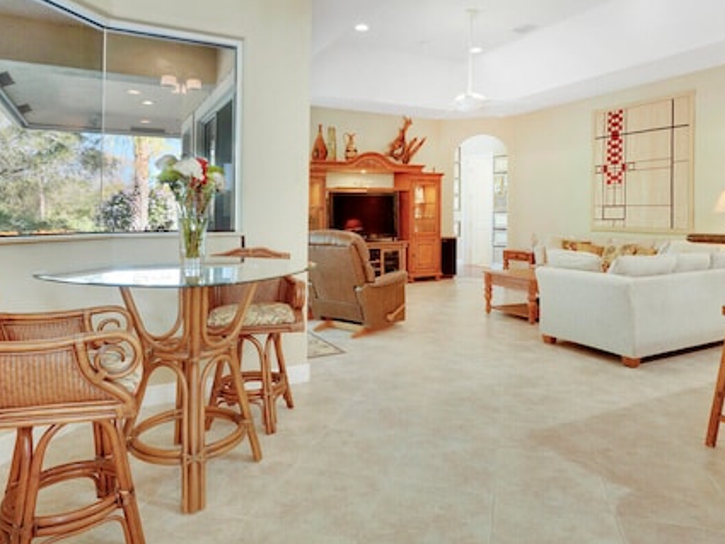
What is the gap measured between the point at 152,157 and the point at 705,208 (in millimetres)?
5915

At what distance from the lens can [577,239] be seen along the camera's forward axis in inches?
294

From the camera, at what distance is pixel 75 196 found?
300cm

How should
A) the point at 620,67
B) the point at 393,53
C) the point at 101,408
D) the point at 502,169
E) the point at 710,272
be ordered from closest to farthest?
1. the point at 101,408
2. the point at 710,272
3. the point at 620,67
4. the point at 393,53
5. the point at 502,169

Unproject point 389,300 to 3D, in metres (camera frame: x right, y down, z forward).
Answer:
(0.27, 0.27, 5.04)

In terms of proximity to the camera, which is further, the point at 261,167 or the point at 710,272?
the point at 710,272

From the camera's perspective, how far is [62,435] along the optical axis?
2.83 m

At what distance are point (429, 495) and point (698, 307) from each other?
329 centimetres

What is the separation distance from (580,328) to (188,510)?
3.35 m

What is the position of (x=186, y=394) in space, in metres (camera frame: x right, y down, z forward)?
(-0.71, 0.49, 2.15)

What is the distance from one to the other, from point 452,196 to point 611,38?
12.6 ft

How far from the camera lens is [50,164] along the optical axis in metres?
2.87

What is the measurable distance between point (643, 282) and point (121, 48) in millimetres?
3978

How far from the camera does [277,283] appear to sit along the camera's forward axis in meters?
3.17

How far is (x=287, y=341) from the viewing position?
3597 mm

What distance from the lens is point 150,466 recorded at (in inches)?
97.2

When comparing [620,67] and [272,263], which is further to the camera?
[620,67]

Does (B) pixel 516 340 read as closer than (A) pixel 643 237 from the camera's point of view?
Yes

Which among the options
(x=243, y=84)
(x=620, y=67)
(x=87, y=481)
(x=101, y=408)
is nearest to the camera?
(x=101, y=408)

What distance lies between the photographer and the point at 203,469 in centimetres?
211

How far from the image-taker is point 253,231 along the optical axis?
346 centimetres

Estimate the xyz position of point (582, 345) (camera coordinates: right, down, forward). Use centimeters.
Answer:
(189, 62, 448)

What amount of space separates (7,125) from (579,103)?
7143 millimetres
